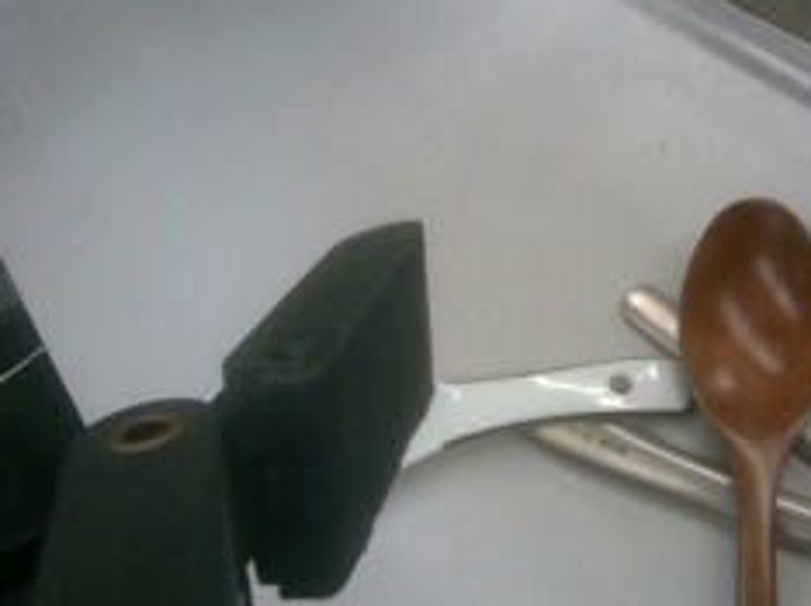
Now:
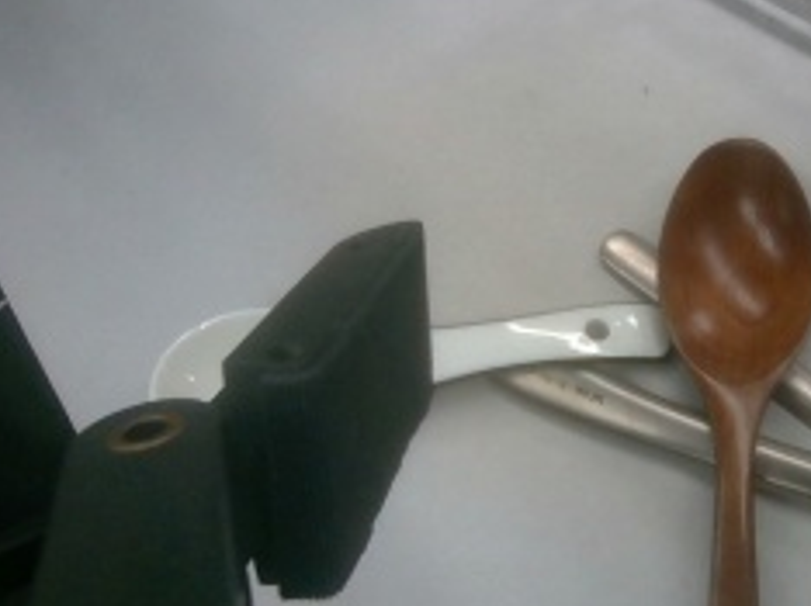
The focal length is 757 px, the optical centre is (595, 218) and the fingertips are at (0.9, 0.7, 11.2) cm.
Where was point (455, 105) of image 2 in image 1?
[476, 159]
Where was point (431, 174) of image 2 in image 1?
[451, 226]
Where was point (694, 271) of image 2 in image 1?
[714, 328]
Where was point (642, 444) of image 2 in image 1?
[666, 497]
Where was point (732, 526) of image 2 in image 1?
[754, 577]
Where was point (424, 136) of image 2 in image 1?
[446, 190]
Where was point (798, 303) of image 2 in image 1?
out of view
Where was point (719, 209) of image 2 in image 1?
[737, 266]
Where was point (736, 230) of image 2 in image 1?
[754, 287]
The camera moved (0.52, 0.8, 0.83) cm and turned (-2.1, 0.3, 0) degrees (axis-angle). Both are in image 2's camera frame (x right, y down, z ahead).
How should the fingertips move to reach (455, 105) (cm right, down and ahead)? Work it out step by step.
Match in image 1: (476, 159)
Lens distortion: small
Without the rotation = (476, 159) rotated by (2.1, -0.3, 0) degrees = (472, 131)
Disparity in y = 131 - 105 = 26 px
Pixels from centre = 131 - 218 = -87 px
Depth = (focal length * move down - pixels from centre * move ahead) / disparity = (757 * 0.8 - (-87) * 0.83) / 26 = (605.6 - (-72.21)) / 26 = 677.81 / 26 = 26.1 cm
Right of the camera = (x - centre x) * depth / focal length = (455 - 595) * 26.1 / 757 = -4.8 cm
Down from the camera = (y - centre y) * depth / focal length = (105 - 218) * 26.1 / 757 = -3.9 cm
From the fingertips = (right, down, depth) - fingertips = (-4.8, -3.9, 26.1) - (0.9, 0.7, 11.2) = (-5.7, -4.6, 14.9) cm
If I closed now, would that point be between the fingertips? no
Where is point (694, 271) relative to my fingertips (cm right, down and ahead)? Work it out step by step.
Match in image 1: (714, 328)
Lens distortion: small
Without the rotation = (714, 328) rotated by (2.1, -0.3, 0) degrees = (709, 300)
Disparity in y = 300 - 271 = 29 px
Pixels from centre = 300 - 218 = 82 px
Depth = (focal length * move down - pixels from centre * move ahead) / disparity = (757 * 0.8 - 82 * 0.83) / 29 = (605.6 - 68.06) / 29 = 537.54 / 29 = 18.5 cm
Right of the camera = (x - centre x) * depth / focal length = (694 - 595) * 18.5 / 757 = 2.4 cm
Down from the camera = (y - centre y) * depth / focal length = (271 - 218) * 18.5 / 757 = 1.3 cm
From the fingertips = (right, down, depth) - fingertips = (2.4, 1.3, 18.5) - (0.9, 0.7, 11.2) = (1.5, 0.6, 7.3) cm
If I closed now, would that point be between the fingertips? no
